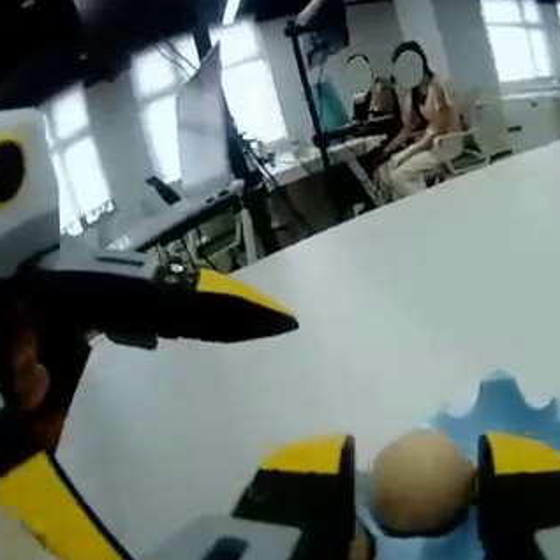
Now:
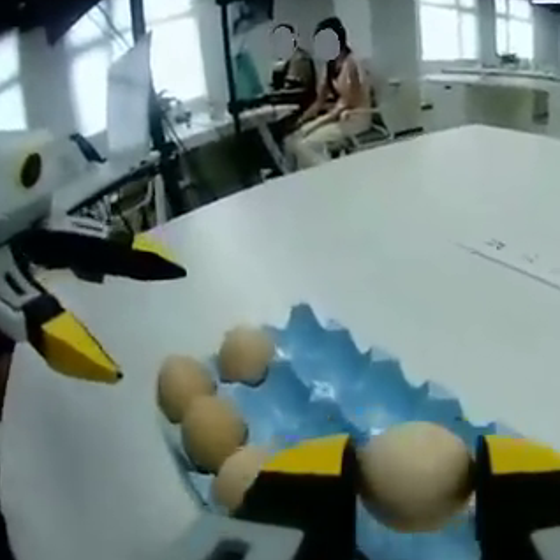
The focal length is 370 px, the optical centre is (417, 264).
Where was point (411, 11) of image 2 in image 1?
[480, 33]
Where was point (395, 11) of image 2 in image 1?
[464, 34]
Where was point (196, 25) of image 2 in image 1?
[267, 68]
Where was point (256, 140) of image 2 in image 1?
[346, 174]
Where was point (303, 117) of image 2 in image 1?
[391, 147]
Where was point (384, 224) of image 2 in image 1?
[546, 246]
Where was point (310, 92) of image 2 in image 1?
[397, 121]
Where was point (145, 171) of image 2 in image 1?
[227, 204]
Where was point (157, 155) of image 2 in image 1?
[240, 185]
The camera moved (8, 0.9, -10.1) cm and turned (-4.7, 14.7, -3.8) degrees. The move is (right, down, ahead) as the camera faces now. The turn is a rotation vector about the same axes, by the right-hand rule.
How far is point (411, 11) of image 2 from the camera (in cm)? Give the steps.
Match in image 1: (480, 33)
Lens distortion: too large to triangulate
Depth ~ 374.1 cm
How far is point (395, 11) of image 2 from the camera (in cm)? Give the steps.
Match in image 1: (464, 34)
Lens distortion: too large to triangulate
Depth ~ 358.4 cm
